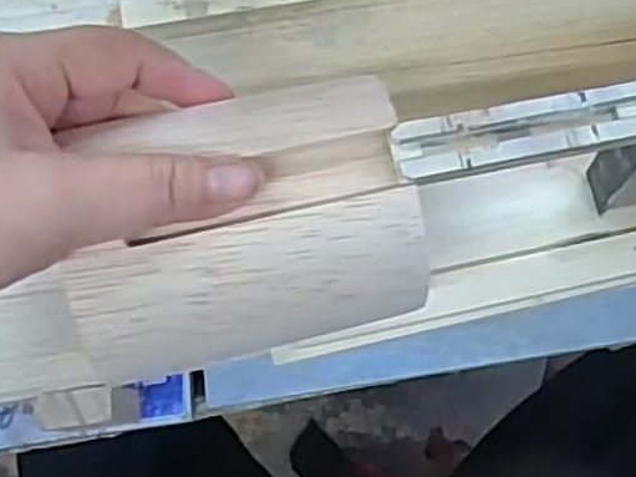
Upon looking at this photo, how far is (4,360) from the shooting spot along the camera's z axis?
0.326 metres

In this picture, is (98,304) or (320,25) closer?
(98,304)

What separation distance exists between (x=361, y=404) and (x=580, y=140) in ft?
2.612

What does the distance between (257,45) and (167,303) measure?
15.5 centimetres

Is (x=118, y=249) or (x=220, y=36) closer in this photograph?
(x=118, y=249)

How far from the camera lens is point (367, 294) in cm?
24.6

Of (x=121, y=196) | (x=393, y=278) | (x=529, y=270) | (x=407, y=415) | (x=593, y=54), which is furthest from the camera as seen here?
(x=407, y=415)

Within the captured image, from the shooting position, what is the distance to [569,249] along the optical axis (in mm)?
301

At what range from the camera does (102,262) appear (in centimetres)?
22.9

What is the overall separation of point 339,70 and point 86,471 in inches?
11.13

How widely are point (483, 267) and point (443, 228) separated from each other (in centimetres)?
2.1

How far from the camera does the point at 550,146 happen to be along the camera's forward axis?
0.234 metres

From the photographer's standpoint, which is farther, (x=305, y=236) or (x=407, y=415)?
(x=407, y=415)

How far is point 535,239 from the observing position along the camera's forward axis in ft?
1.008

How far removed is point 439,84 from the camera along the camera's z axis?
1.099 feet

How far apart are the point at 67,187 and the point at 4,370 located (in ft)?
0.468

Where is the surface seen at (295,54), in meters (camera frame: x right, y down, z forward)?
(-0.009, -0.078, 0.348)

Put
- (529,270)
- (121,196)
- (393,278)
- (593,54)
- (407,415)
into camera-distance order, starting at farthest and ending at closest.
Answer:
(407,415), (593,54), (529,270), (393,278), (121,196)

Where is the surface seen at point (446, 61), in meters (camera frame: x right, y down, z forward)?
(0.054, -0.074, 0.338)

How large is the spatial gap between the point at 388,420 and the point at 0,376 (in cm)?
71.9

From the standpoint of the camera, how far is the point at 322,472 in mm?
416

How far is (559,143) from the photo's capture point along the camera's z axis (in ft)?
0.767

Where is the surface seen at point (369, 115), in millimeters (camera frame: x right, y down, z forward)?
(15, -37, 242)
